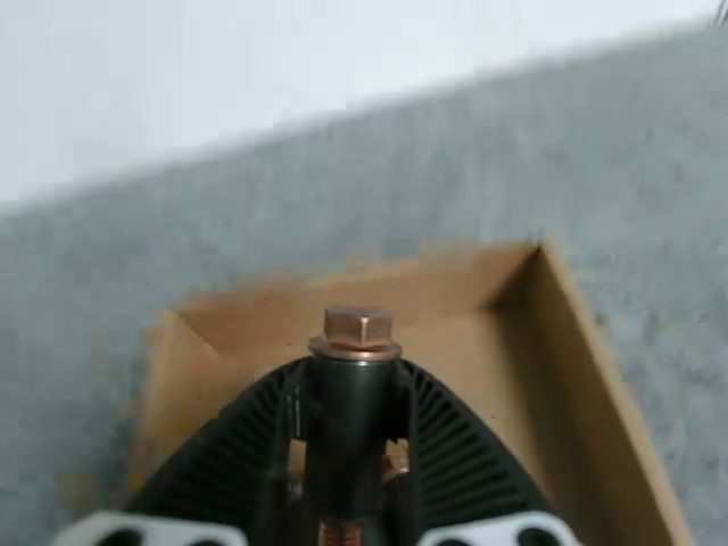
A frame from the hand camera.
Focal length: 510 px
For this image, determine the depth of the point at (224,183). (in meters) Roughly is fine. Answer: 0.32
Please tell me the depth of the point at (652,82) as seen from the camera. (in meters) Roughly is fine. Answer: 0.34
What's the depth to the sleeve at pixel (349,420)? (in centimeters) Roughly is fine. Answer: 11
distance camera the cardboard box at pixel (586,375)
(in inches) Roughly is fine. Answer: 7
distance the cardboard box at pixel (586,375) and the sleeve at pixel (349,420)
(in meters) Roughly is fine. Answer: 0.11
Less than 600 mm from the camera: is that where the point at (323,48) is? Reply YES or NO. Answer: YES
